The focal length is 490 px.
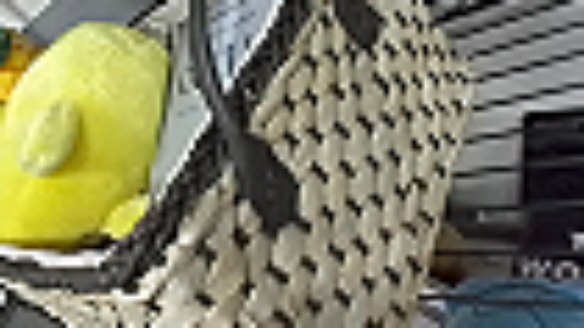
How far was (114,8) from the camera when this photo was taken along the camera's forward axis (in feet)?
2.08

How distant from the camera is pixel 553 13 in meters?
0.50

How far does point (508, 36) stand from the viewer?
0.53 metres

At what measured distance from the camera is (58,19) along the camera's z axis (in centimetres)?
70.6
